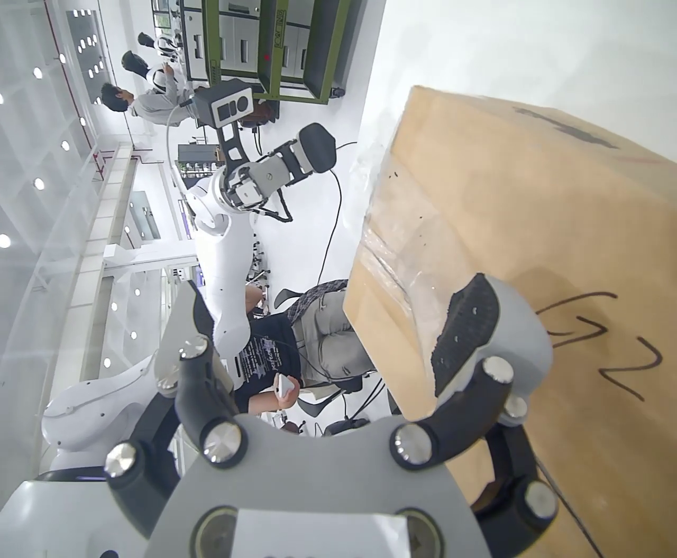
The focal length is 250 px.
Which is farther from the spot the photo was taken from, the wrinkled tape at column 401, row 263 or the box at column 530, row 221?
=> The wrinkled tape
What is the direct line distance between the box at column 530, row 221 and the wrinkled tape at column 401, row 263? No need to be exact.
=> Approx. 4 inches
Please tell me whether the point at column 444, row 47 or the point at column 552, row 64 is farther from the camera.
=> The point at column 444, row 47
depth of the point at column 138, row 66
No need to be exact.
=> Approx. 88 inches
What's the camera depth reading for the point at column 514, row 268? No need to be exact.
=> Approx. 4 inches
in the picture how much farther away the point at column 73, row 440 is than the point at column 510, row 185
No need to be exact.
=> Approx. 10 inches
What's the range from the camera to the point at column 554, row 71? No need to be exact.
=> Approx. 8 inches
